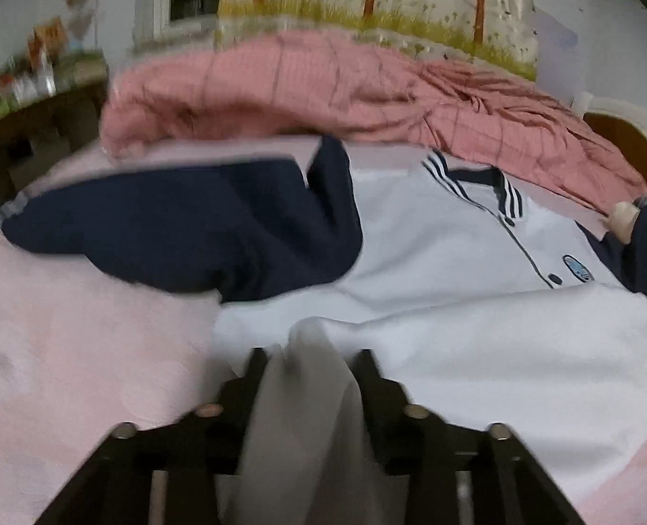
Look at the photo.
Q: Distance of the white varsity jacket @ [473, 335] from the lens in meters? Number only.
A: 0.147
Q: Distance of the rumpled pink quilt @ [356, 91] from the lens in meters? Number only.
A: 0.475
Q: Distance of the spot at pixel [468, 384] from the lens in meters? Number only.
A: 0.128
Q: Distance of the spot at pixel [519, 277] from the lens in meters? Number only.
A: 0.228
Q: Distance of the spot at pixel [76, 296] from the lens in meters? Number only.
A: 0.156
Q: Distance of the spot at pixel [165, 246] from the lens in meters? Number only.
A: 0.186
